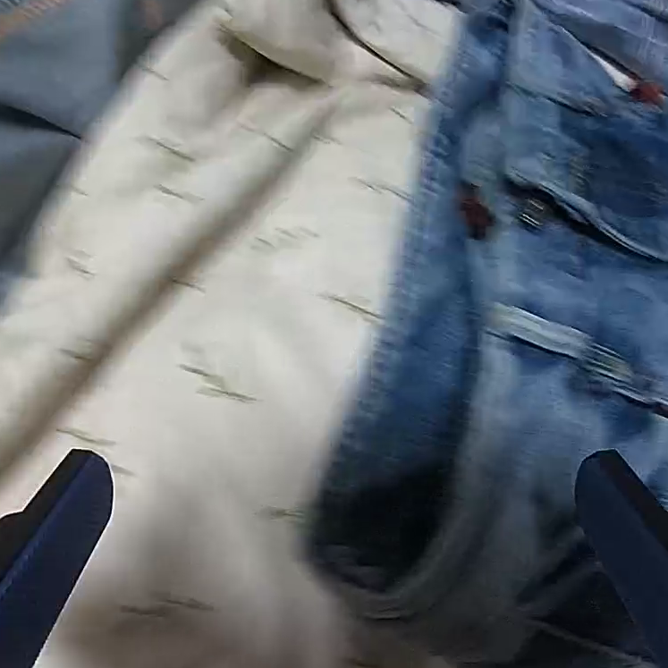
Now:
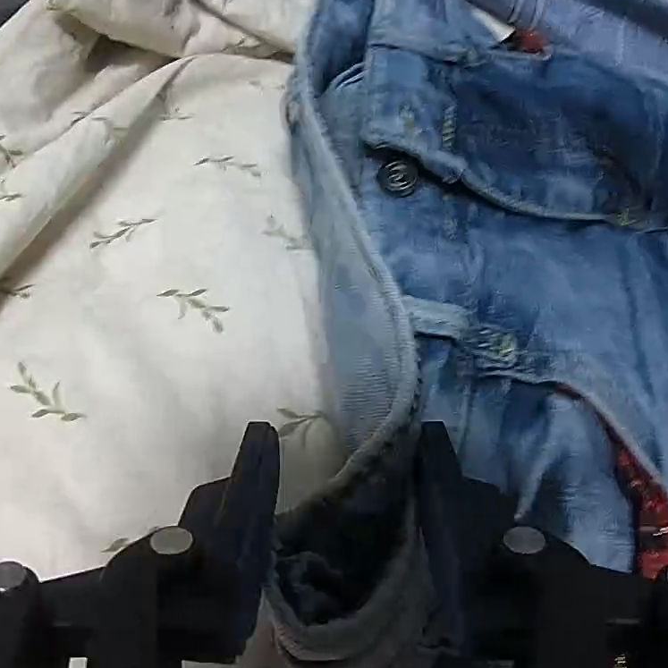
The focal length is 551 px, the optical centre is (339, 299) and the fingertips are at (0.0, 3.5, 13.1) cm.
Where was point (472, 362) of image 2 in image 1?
[590, 378]
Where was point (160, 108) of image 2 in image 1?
[319, 132]
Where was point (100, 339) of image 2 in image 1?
[270, 334]
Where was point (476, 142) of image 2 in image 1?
[601, 187]
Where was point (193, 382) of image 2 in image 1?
[351, 379]
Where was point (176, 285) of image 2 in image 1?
[339, 293]
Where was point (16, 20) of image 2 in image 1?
[183, 35]
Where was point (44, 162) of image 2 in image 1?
[218, 170]
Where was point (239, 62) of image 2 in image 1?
[387, 93]
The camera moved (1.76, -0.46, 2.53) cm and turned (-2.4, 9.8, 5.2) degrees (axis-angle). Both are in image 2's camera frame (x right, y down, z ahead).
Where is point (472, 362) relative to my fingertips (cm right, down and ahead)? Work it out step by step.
Same point in image 1: (590, 378)
Lens distortion: too large to triangulate
Depth ~ 15.0 cm
Right of the camera = (x - centre x) * depth / focal length = (472 - 339) * 15.0 / 551 = 3.6 cm
Down from the camera = (y - centre y) * depth / focal length = (362 - 299) * 15.0 / 551 = 1.7 cm
From the fingertips = (right, down, depth) - fingertips = (3.6, 1.7, 15.0) - (0.0, 3.5, 13.1) = (3.6, -1.8, 1.9) cm
Would closing now pinch that exact spot? no
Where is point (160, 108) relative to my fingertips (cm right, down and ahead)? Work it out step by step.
Same point in image 1: (319, 132)
Lens distortion: too large to triangulate
Depth ~ 22.8 cm
Right of the camera ~ -8.0 cm
Down from the camera ~ -8.6 cm
From the fingertips = (right, down, depth) - fingertips = (-8.0, -8.6, 22.8) - (0.0, 3.5, 13.1) = (-8.0, -12.1, 9.7) cm
Would closing now pinch that exact spot? no
